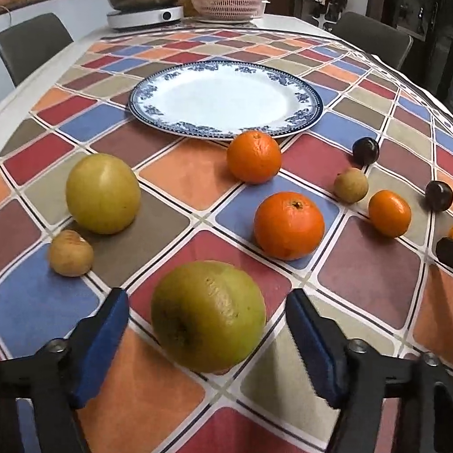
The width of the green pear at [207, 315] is 0.047 m.
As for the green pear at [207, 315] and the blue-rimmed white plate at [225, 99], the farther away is the blue-rimmed white plate.
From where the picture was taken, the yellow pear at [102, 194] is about 0.143 m away.
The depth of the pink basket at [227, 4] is 0.584 m.
